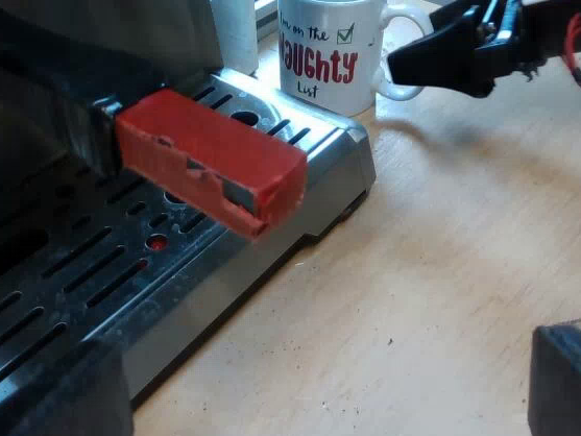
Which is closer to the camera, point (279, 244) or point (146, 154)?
point (146, 154)

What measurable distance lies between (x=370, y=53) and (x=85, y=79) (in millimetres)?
343

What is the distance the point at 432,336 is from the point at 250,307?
0.10 m

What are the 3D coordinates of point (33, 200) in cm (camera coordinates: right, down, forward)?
(-13.7, -0.9, 34.7)

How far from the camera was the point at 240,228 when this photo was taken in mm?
148

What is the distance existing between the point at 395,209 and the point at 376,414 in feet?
0.52

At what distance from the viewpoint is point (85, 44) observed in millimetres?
178

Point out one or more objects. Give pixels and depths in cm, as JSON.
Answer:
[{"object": "white mug", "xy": [329, 48], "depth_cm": 46.5}, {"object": "machine", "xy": [95, 279], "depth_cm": 30.5}]

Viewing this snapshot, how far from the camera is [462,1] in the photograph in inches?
17.77

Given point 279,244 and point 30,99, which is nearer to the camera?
point 30,99

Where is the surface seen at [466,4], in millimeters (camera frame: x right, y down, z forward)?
(123, -149, 447)

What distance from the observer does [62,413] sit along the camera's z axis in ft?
0.31

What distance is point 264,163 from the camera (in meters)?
0.15

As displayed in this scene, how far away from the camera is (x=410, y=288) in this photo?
1.227 ft

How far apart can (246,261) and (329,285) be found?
2.50 inches

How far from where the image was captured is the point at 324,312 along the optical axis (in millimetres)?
360

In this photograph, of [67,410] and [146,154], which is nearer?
[67,410]

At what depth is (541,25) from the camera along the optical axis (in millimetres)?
387
